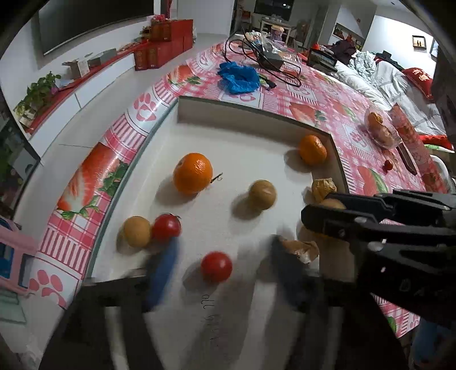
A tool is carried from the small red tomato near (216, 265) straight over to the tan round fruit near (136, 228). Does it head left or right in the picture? Left.
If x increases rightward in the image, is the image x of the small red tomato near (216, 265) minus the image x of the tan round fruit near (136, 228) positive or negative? Positive.
